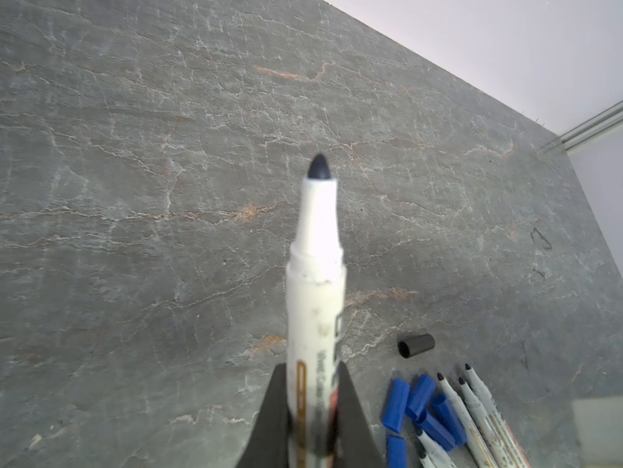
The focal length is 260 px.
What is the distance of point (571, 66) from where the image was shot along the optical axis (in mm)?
503

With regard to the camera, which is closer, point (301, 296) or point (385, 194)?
point (301, 296)

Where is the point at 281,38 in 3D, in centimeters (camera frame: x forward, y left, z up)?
(32.3, 3.8, 22.7)

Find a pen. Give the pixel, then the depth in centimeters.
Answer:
(315, 283), 5.5 centimeters

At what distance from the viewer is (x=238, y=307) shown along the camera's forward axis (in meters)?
0.196

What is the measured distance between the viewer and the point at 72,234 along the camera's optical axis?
16.8 centimetres

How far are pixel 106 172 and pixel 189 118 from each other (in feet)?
0.267

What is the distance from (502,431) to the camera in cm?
24.5

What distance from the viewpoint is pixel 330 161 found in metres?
0.286

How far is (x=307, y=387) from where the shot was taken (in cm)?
6.2

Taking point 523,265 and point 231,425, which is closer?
point 231,425

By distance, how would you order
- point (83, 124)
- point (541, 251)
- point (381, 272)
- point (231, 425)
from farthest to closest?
point (541, 251) > point (381, 272) > point (83, 124) > point (231, 425)

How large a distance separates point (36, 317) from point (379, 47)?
0.493 m

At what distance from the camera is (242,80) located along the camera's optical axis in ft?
0.898

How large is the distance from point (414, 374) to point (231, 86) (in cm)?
31.1

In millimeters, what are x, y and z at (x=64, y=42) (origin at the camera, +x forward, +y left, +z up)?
(207, 203, 146)

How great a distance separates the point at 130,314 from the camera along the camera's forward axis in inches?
6.56

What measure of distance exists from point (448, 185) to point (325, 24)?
0.275 m
